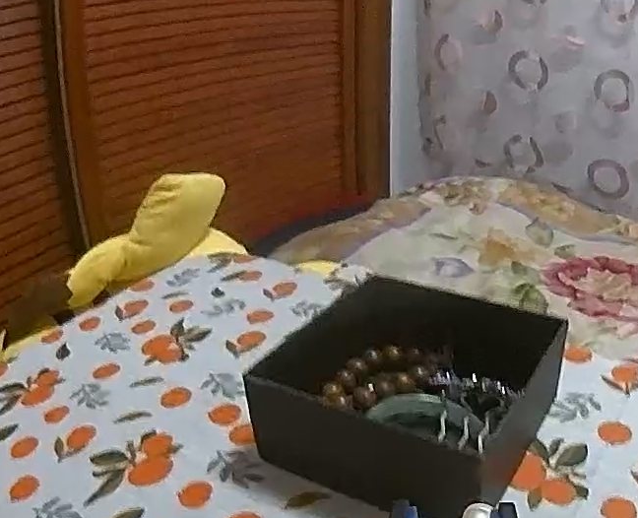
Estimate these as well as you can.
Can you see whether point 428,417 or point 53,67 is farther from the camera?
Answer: Point 53,67.
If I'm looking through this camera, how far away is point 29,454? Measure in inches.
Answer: 13.3 inches.
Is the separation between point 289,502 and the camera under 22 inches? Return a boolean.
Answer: True
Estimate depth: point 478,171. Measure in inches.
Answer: 91.2 inches.
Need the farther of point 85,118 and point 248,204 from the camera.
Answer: Point 248,204.
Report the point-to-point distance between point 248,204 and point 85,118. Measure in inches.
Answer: 16.9 inches.
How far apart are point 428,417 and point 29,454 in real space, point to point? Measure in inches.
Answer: 9.8 inches.
